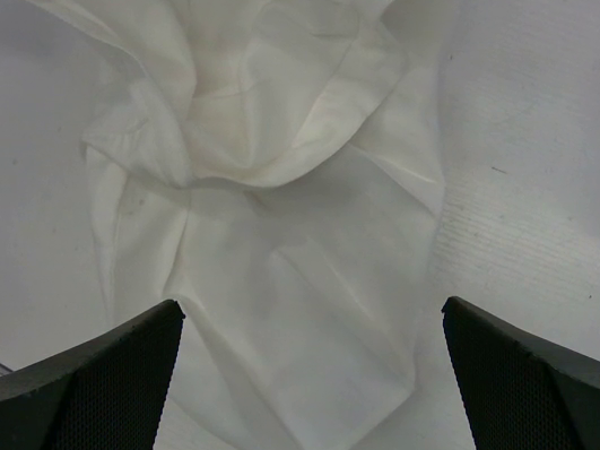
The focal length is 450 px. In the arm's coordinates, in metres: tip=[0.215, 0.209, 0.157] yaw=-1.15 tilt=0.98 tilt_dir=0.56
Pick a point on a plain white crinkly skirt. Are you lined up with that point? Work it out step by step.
Plain white crinkly skirt: at (260, 139)
Spot straight below the gripper: (359, 293)
Gap right in the image ~ -0.043 m
Gap up in the image ~ 0.081 m
Image right, in the arm's axes = (cos(yaw), sin(yaw)) = (cos(-1.15), sin(-1.15)) = (0.408, -0.913)
Image up, in the arm's axes = (-sin(yaw), cos(yaw)) = (0.913, 0.408)
Move = gap right * image right + gap up * image up = -0.043 * (0.408, -0.913) + 0.081 * (0.913, 0.408) = (0.056, 0.072) m
Goal = tip + move = (0.215, 0.209) + (0.056, 0.072) = (0.271, 0.281) m
Length of the move = sqrt(0.056**2 + 0.072**2) = 0.091 m
Lined up (within 0.02 m)? 0.091 >= 0.02, so no
